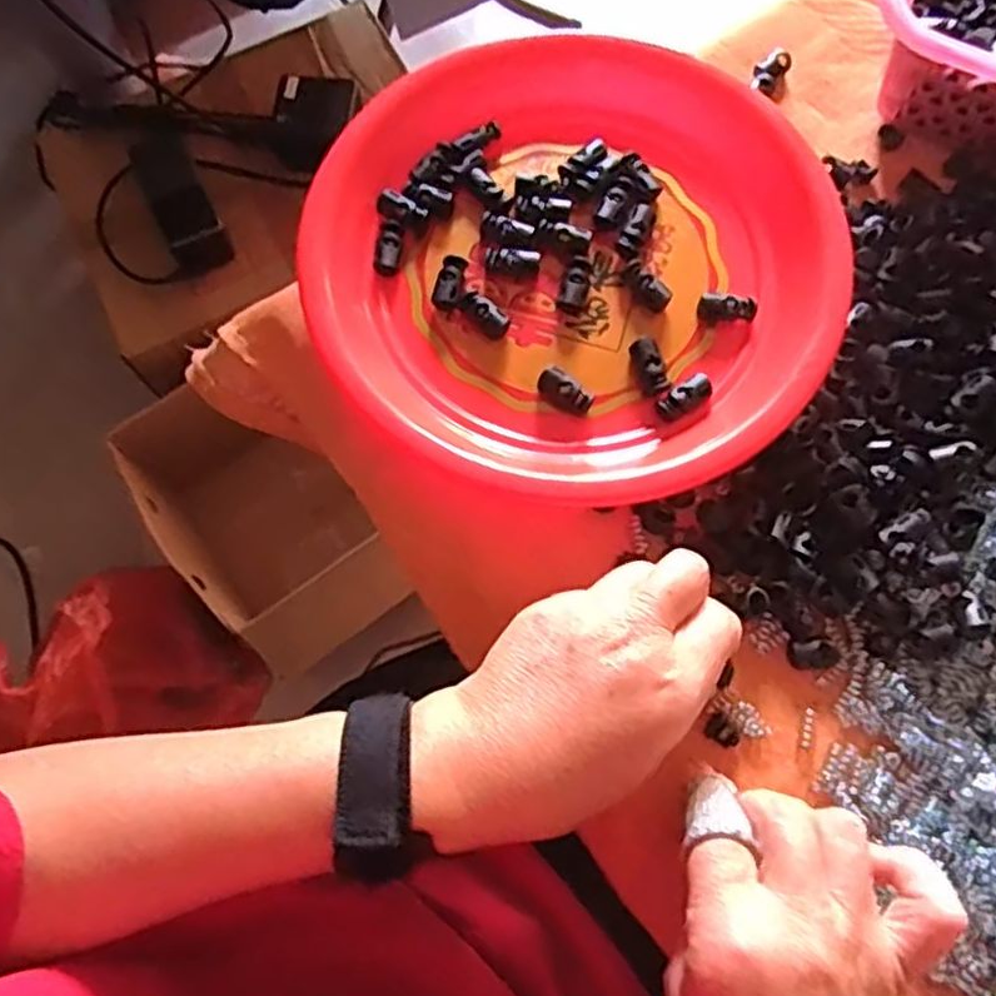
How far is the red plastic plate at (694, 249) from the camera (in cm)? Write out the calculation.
Opposite edges: (295, 265), (854, 265)
True size ≈ 27.8 cm
Size in pixels = 854 - 295 = 559 px
Focal length ≈ 840 px
Depth = focal length · true size / size in pixels = 840 · 27.8 / 559 = 41.8 cm
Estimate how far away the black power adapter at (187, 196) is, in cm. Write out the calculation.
Opposite edges: (147, 132), (211, 271)
True size ≈ 14.3 cm
Size in pixels = √((211 - 147)² + (271 - 132)²) = 153 px
Depth = focal length · true size / size in pixels = 840 · 14.3 / 153 = 78.5 cm
